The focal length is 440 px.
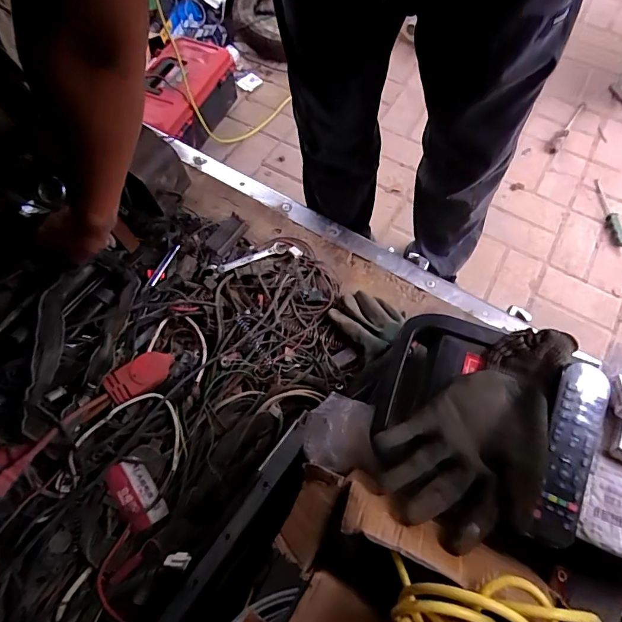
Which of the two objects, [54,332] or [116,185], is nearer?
[116,185]

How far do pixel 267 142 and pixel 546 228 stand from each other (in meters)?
0.818

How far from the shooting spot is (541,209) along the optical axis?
116.0 cm

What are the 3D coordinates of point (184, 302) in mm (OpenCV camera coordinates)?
(-194, -14, 688)

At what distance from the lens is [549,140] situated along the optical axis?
4.006 ft

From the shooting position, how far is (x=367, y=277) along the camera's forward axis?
74.7cm

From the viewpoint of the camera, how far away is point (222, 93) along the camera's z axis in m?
1.253

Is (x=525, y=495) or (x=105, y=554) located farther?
(x=105, y=554)

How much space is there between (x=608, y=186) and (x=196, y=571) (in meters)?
1.307

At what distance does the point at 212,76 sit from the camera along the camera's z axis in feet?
3.964

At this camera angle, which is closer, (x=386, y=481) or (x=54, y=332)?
(x=386, y=481)

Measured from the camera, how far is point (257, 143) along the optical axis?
1.289 m

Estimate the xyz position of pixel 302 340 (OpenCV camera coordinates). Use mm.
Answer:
(-13, 45, 704)

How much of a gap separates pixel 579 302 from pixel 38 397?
1103 millimetres

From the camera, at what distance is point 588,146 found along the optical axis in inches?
48.25

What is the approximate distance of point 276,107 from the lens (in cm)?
139.5

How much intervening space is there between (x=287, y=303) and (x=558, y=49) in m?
0.503

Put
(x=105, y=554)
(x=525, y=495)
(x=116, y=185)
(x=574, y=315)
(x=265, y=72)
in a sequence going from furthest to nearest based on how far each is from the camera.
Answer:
(x=265, y=72) > (x=574, y=315) > (x=105, y=554) > (x=116, y=185) > (x=525, y=495)

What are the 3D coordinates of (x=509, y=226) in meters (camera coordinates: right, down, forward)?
(0.527, -0.225, 1.142)

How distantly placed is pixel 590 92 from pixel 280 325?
1312 millimetres

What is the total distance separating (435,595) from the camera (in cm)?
31.0

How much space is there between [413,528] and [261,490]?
0.289 metres

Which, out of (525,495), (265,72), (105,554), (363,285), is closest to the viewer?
(525,495)
